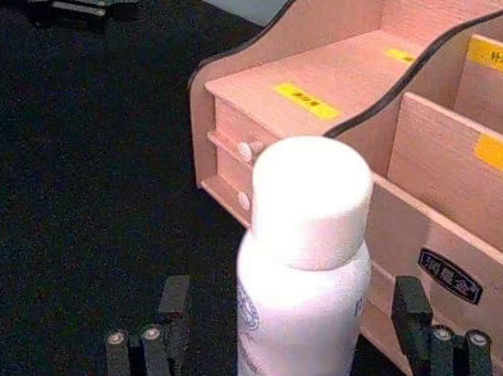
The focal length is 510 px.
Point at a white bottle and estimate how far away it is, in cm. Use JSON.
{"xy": [302, 265], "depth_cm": 14.5}
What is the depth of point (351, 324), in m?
0.160
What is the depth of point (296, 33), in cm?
36.1
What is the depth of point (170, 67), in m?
0.538
